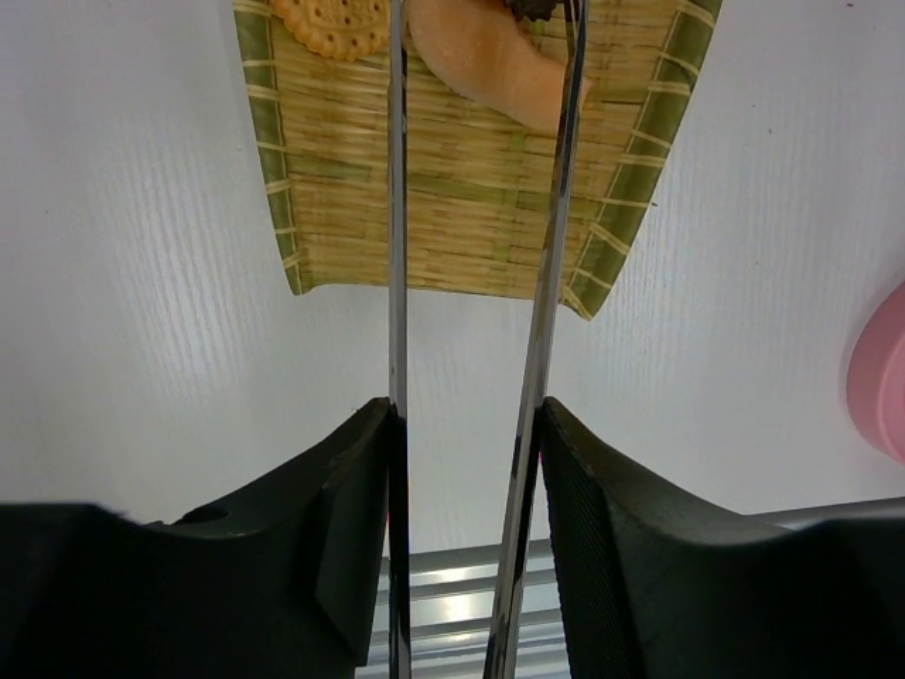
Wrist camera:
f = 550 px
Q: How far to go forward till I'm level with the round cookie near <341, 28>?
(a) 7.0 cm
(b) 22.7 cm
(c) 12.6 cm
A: c
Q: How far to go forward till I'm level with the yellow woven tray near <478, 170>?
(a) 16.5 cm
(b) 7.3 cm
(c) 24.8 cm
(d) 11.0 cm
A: d
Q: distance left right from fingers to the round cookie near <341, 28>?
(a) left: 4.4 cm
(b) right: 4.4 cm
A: a
